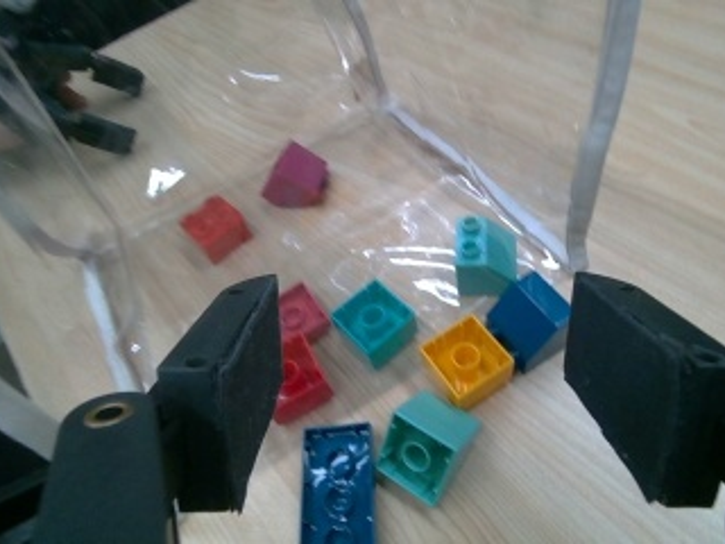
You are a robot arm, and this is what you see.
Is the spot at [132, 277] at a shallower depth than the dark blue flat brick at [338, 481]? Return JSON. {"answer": false}
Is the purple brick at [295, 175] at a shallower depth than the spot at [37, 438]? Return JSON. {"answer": false}
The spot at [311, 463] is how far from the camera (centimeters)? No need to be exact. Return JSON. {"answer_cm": 22}
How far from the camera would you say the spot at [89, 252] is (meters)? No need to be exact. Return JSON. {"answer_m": 0.34}
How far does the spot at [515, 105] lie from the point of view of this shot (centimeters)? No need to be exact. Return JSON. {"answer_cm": 35}
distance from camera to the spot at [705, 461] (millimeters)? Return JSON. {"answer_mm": 68}
